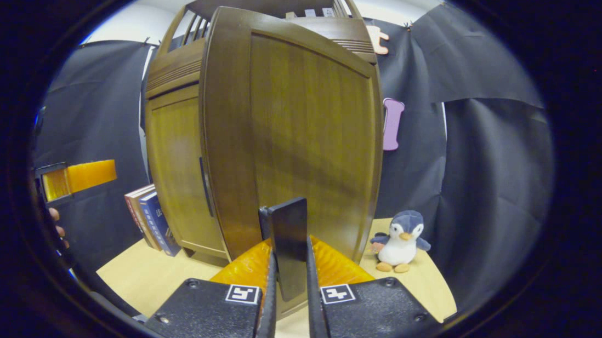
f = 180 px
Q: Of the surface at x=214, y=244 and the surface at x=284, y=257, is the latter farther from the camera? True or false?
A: False.
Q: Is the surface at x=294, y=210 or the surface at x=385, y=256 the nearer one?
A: The surface at x=294, y=210.
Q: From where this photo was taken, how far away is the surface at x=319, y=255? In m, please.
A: 0.110 metres.
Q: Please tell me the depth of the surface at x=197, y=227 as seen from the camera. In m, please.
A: 0.401 metres.
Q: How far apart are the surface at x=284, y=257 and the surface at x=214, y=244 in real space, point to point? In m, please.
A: 0.423 metres.
